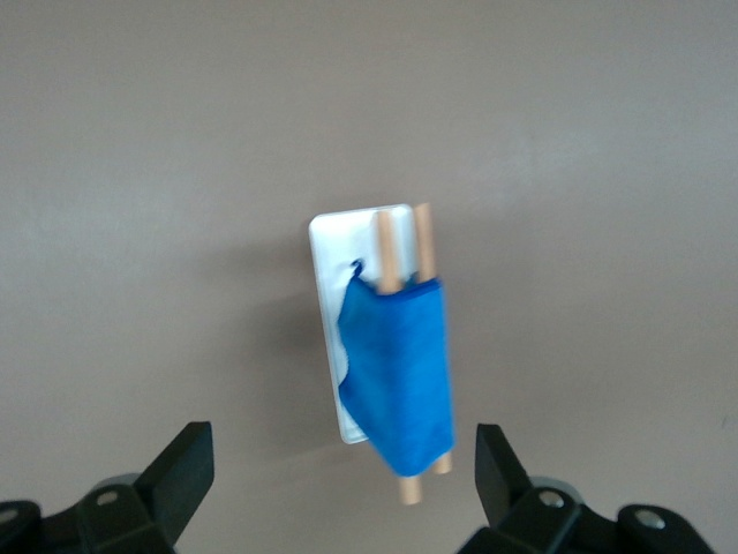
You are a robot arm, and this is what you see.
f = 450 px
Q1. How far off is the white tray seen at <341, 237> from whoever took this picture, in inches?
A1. Looks like 18.0 inches.

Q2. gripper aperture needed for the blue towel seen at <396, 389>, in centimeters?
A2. Probably around 9.1 centimeters.

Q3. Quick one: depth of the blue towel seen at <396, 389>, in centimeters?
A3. The depth is 35.6 centimeters.

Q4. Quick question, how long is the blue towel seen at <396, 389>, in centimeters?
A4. It's about 15.1 centimeters long.

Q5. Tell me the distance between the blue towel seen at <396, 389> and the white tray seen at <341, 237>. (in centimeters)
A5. Straight line: 17.3 centimeters.

